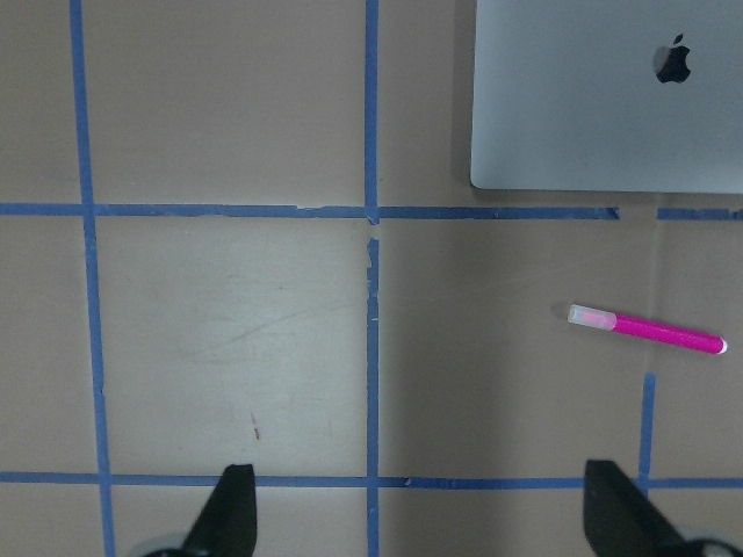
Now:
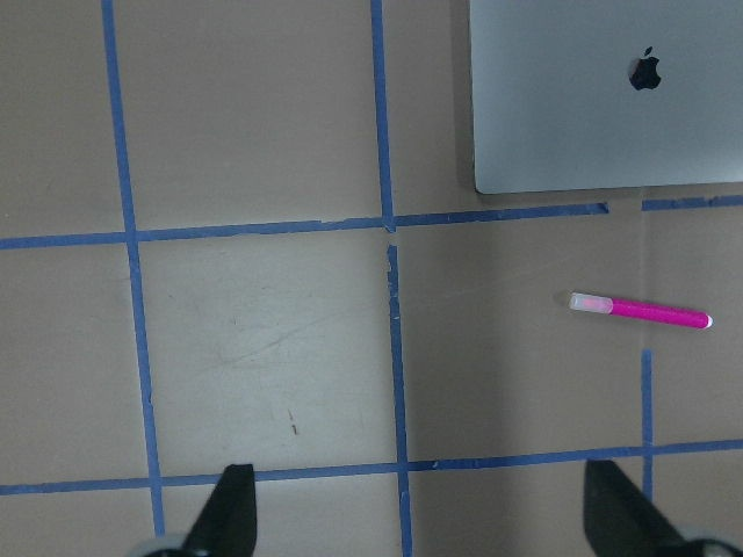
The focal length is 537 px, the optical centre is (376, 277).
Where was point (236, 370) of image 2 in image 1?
[195, 365]
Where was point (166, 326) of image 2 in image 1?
[122, 312]
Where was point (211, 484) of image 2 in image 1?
[163, 485]
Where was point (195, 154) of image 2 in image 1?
[163, 124]
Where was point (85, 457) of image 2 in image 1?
[29, 447]
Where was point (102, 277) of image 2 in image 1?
[55, 254]
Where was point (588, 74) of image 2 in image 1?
[607, 60]
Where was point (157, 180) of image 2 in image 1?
[119, 150]
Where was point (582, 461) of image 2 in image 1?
[569, 489]
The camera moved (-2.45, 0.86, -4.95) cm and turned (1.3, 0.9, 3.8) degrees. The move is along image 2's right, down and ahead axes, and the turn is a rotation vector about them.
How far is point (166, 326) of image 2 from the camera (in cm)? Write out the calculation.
Same point in image 1: (122, 312)
Lens distortion: small
Corrected for the turn = (122, 312) rotated by (-1.3, -0.9, -3.8) degrees = (114, 342)
Shift in x = 114 - 166 = -52 px
Pixels from centre = 114 - 376 = -262 px
Depth = (focal length × move right - pixels from centre × move ahead) / shift = (537 × (-2.45) - (-262) × (-4.95)) / (-52) = (-1315.65 - 1296.9) / (-52) = -2612.55 / (-52) = 50.2 cm
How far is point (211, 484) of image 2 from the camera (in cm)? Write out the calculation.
Same point in image 1: (163, 485)
Lens distortion: small
Corrected for the turn = (163, 485) rotated by (-1.3, -0.9, -3.8) degrees = (166, 515)
Shift in x = 166 - 211 = -45 px
Pixels from centre = 166 - 376 = -210 px
Depth = (focal length × move right - pixels from centre × move ahead) / shift = (537 × (-2.45) - (-210) × (-4.95)) / (-45) = (-1315.65 - 1039.5) / (-45) = -2355.15 / (-45) = 52.3 cm
